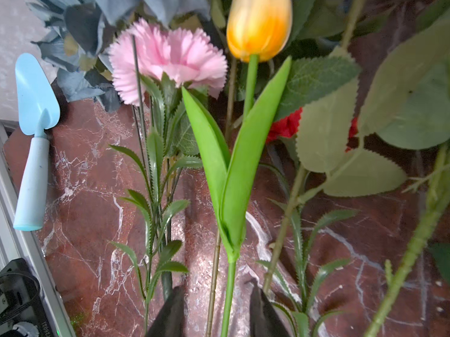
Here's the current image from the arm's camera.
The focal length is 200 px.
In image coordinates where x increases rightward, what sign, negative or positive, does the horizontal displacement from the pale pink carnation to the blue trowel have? negative
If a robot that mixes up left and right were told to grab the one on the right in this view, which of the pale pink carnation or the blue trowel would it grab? the blue trowel
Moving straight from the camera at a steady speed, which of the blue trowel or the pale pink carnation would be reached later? the blue trowel
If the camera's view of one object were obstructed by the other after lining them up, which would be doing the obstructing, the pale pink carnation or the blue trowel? the pale pink carnation
